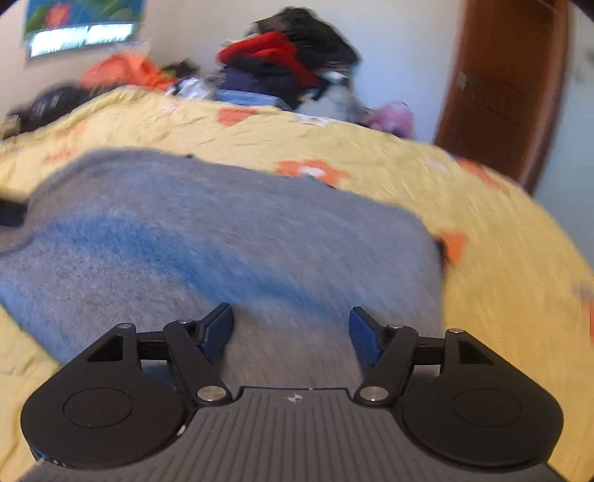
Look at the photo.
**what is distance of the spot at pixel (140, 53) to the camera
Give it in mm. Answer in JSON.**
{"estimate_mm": 1598}

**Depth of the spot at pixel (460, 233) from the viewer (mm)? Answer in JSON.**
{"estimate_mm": 278}

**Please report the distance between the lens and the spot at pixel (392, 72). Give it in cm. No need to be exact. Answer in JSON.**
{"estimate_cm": 178}

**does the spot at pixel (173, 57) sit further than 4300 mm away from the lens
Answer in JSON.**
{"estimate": false}

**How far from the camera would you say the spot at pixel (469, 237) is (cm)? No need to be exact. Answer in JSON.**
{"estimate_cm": 27}

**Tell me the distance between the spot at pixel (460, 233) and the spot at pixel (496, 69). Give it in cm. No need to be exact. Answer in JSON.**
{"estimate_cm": 224}

